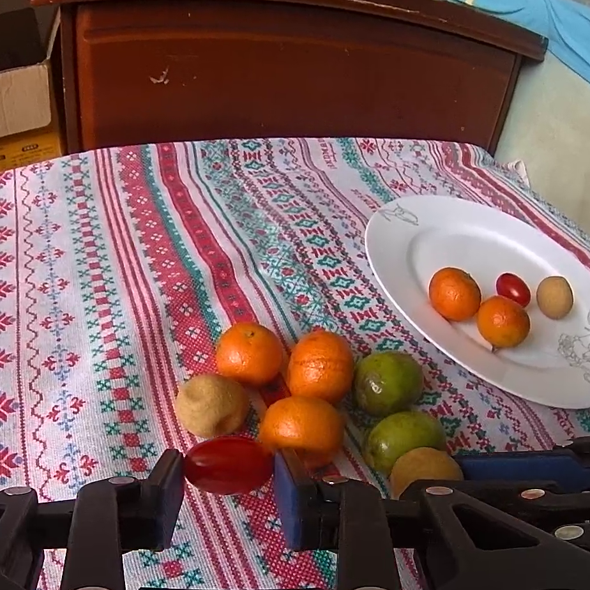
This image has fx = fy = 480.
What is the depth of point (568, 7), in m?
0.30
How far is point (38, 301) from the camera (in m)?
0.24
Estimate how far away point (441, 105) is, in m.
0.40
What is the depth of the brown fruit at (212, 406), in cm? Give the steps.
Physical span: about 3.1 cm
Endpoints: (173, 406), (251, 406)
Apparent span = 251 - 173 = 78 px
Depth = focal length * physical span / apparent span = 480 * 3.1 / 78 = 19.1 cm
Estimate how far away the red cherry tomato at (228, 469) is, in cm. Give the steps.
Physical span: about 1.9 cm
Endpoints: (227, 436), (230, 495)
Apparent span = sqrt((230 - 227)^2 + (495 - 436)^2) = 59 px
Depth = focal length * physical span / apparent span = 480 * 1.9 / 59 = 15.5 cm
